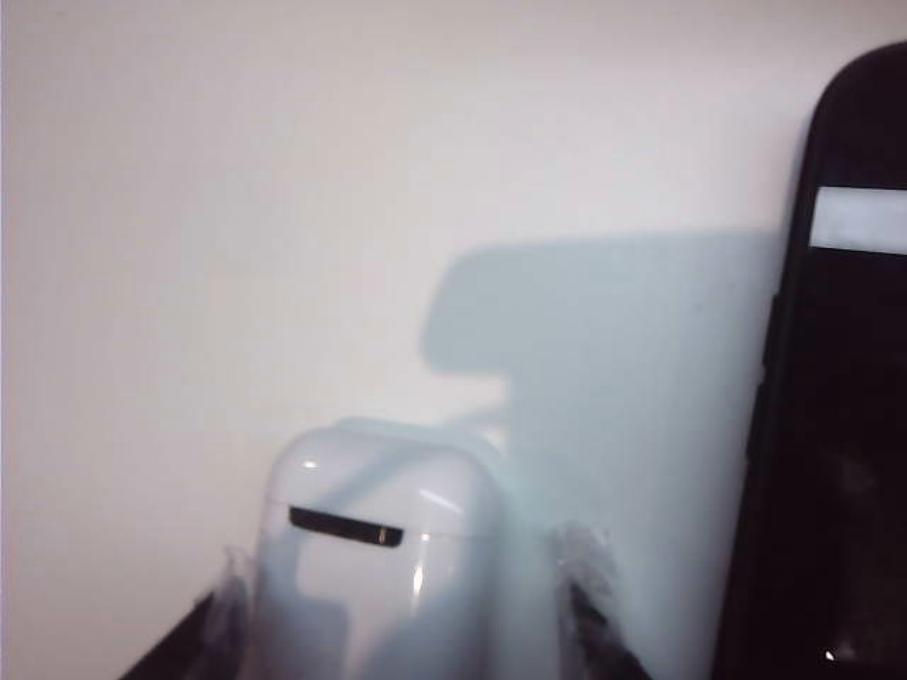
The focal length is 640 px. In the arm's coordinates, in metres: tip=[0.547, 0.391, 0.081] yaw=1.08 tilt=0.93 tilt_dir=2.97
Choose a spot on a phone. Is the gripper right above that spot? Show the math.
Phone: at (836, 427)
Spot straight below the gripper: (414, 587)
Gap right in the picture ≈ 0.060 m
Gap up in the picture ≈ 0.023 m
Picture right, in the arm's axes = (cos(yaw), sin(yaw)) = (cos(1.08), sin(1.08)) = (0.471, 0.882)
Picture up, in the arm's axes = (-sin(yaw), cos(yaw)) = (-0.882, 0.471)
Move = gap right × picture right + gap up × picture up = 0.060 × (0.471, 0.882) + 0.023 × (-0.882, 0.471) = (0.008, 0.064) m
Target = tip + move = (0.547, 0.391) + (0.008, 0.064) = (0.555, 0.455) m
Length of the move = √(0.008² + 0.064²) = 0.064 m
Lined up (within 0.02 m)? 0.064 ≥ 0.02, so no
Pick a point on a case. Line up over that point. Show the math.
Case: at (376, 553)
Spot straight below the gripper: (414, 587)
Gap right in the picture ≈ -0.007 m
Gap up in the picture ≈ 0.004 m
Picture right, in the arm's axes = (cos(yaw), sin(yaw)) = (cos(1.08), sin(1.08)) = (0.471, 0.882)
Picture up, in the arm's axes = (-sin(yaw), cos(yaw)) = (-0.882, 0.471)
Move = gap right × picture right + gap up × picture up = -0.007 × (0.471, 0.882) + 0.004 × (-0.882, 0.471) = (-0.007, -0.004) m
Target = tip + move = (0.547, 0.391) + (-0.007, -0.004) = (0.540, 0.387) m
Length of the move = √((-0.007)² + (-0.004)²) = 0.008 m
Lined up to begin with (within 0.02 m)? 0.008 < 0.02, so yes
